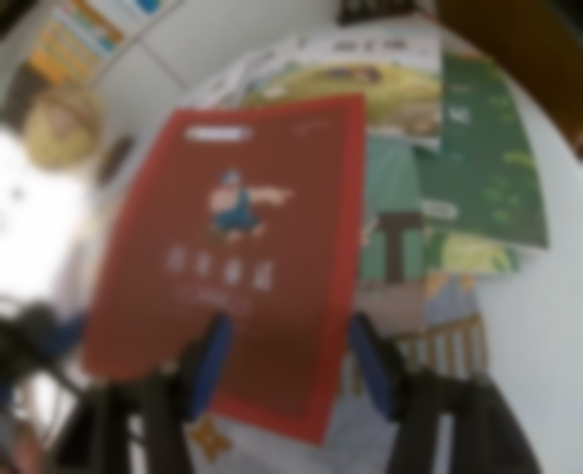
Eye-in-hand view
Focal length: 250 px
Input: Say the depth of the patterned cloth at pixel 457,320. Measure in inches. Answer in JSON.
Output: {"answer_in": 4.1}
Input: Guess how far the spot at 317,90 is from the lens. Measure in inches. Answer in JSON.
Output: {"answer_in": 7.0}
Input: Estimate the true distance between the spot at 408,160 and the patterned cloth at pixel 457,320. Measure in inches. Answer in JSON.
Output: {"answer_in": 3.7}
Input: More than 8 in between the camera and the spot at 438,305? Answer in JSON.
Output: {"answer": false}
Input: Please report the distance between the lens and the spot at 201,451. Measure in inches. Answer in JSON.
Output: {"answer_in": 4.9}
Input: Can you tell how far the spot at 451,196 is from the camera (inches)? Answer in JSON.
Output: {"answer_in": 4.7}
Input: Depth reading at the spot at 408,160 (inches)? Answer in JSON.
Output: {"answer_in": 5.2}
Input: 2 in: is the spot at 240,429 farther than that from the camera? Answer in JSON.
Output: {"answer": true}
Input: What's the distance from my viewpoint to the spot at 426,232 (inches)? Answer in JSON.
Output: {"answer_in": 4.7}
